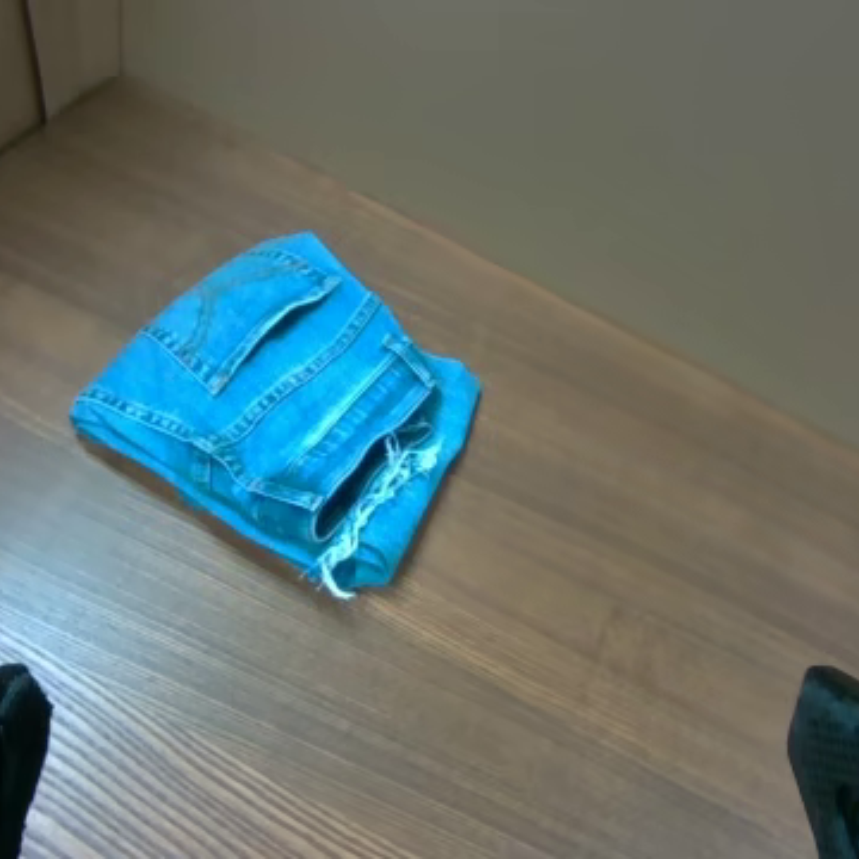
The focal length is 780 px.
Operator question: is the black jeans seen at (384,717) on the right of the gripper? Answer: I can't see the black jeans here.
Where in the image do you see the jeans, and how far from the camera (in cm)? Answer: (282,406), 52 cm
